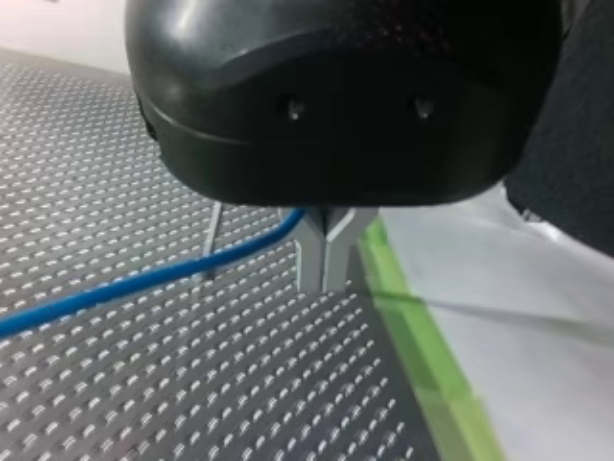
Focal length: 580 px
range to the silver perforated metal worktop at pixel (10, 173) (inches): 20.6
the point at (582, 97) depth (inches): 32.7
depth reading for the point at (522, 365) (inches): 19.6
